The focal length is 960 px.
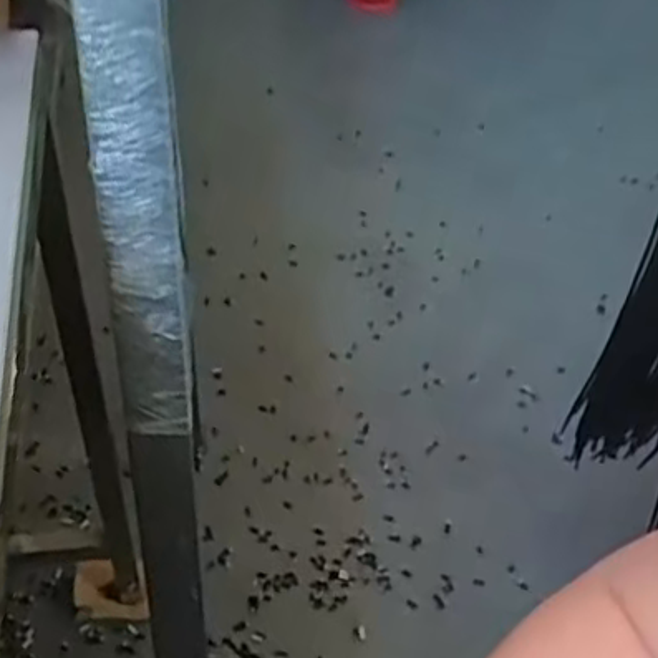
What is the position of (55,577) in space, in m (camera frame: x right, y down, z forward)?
(-0.326, 0.296, 1.119)

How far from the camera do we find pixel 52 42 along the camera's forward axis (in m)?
0.664

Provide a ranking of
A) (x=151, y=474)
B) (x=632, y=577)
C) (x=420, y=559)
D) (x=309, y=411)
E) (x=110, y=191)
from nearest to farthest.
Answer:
(x=632, y=577) → (x=110, y=191) → (x=151, y=474) → (x=420, y=559) → (x=309, y=411)

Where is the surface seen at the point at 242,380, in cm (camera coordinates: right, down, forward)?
(-12.6, 7.7, 140.7)

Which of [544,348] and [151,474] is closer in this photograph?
[151,474]

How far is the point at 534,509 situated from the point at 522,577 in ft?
0.280

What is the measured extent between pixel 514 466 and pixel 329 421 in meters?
0.259

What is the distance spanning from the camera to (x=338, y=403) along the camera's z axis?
1.380 meters

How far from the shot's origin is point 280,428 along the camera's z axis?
1.327 m

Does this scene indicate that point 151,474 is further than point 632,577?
Yes

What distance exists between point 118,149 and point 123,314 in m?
0.121

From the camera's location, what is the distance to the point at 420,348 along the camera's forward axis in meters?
1.440

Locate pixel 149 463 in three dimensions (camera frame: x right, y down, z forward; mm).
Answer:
(-143, 108, 759)

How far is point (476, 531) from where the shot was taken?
1.200 m

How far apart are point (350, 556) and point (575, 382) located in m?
0.471

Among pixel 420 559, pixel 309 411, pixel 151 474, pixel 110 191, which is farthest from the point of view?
pixel 309 411

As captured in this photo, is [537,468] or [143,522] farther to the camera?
[537,468]

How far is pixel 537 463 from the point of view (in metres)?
1.296

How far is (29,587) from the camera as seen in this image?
111.5 centimetres

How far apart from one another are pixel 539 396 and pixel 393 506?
337 millimetres

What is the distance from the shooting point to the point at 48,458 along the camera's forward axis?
127.8 centimetres

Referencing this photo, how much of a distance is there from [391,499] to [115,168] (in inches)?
29.51

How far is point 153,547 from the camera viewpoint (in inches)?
30.73
